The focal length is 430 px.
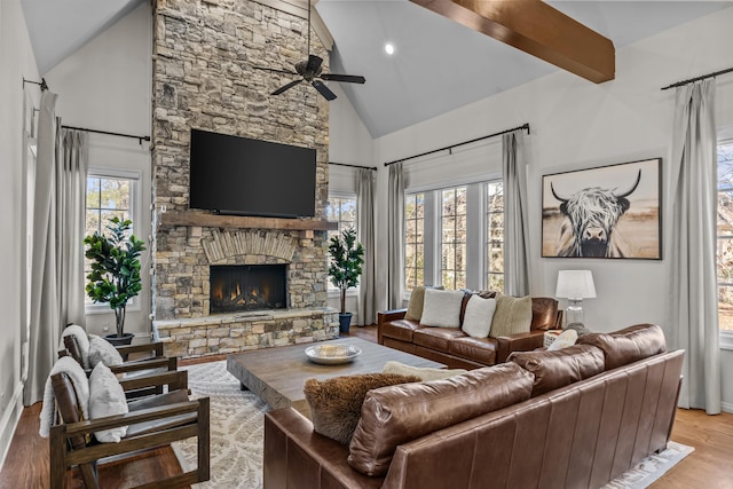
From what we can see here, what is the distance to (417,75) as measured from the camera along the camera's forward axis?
6086 millimetres

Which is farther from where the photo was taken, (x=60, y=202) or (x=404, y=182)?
(x=404, y=182)

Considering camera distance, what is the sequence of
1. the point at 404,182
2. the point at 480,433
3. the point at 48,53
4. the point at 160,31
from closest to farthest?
1. the point at 480,433
2. the point at 48,53
3. the point at 160,31
4. the point at 404,182

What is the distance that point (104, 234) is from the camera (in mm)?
5672

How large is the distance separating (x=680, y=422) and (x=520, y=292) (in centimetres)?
197

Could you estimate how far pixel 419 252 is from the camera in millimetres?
7020

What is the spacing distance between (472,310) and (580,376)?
2.56 meters

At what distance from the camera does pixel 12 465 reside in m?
2.74

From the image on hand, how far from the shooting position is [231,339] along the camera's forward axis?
564 centimetres

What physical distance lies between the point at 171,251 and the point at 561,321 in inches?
187

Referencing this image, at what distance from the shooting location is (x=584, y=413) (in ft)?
6.72

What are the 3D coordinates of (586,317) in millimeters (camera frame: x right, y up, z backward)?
(2360, -785, -4645)

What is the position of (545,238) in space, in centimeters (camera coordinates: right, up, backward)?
(206, 7, -499)

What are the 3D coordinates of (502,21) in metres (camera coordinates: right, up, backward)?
(1.04, 1.71, -3.32)

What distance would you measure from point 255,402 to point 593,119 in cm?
439

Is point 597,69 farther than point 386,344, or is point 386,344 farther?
point 386,344

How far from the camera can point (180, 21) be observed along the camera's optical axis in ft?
18.4

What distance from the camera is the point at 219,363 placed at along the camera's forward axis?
16.4 feet

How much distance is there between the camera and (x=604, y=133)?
177 inches

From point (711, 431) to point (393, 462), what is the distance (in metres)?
3.24

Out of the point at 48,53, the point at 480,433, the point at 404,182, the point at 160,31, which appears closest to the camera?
the point at 480,433

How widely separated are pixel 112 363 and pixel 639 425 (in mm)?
3449
